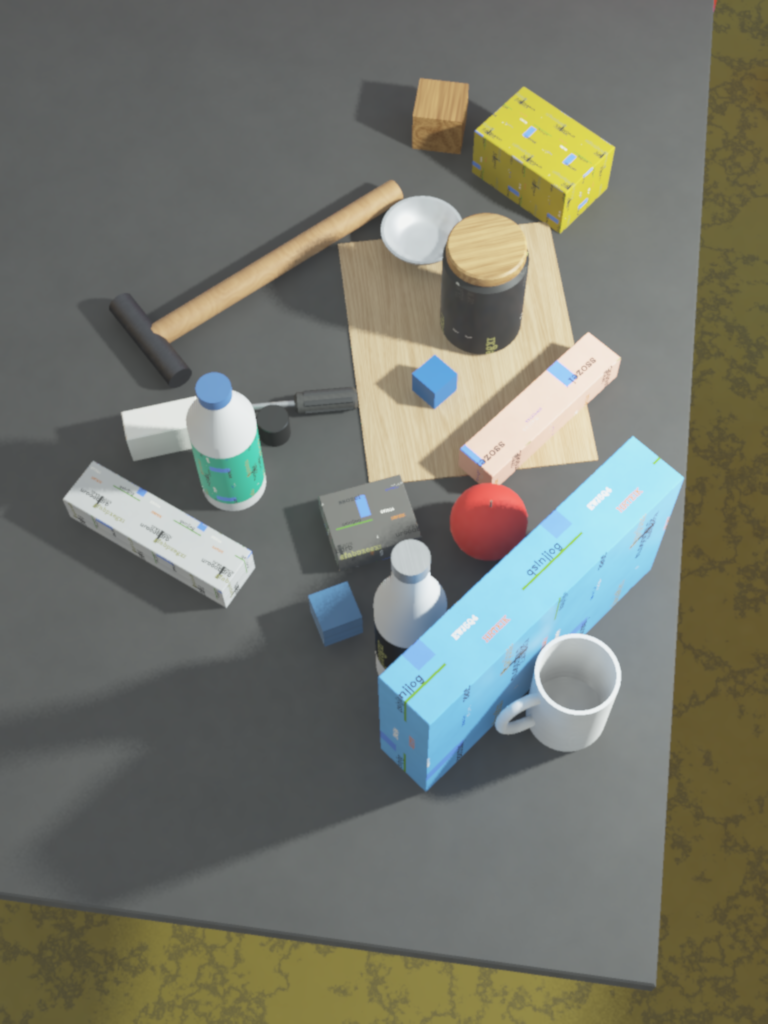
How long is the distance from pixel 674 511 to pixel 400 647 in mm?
335

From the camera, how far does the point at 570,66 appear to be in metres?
1.668

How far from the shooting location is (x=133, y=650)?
4.509 ft

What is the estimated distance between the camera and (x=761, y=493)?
2439 mm

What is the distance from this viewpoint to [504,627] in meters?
1.182

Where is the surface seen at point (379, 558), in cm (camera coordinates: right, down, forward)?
(-0.4, 4.3, 140.5)

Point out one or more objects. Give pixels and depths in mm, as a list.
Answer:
- cube [336, 613]: 1348 mm

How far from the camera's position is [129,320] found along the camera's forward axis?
4.921 feet

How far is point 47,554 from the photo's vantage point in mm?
1417

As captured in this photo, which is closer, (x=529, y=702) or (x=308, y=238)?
(x=529, y=702)

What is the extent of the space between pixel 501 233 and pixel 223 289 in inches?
11.47

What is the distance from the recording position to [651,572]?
4.601ft

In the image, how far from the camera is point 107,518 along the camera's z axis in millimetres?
1390

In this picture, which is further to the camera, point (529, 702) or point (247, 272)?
point (247, 272)

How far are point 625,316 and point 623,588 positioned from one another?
310 mm

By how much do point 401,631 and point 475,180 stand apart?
58.9cm

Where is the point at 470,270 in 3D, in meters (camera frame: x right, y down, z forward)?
(0.079, -0.221, 1.390)

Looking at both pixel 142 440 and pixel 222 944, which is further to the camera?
pixel 222 944
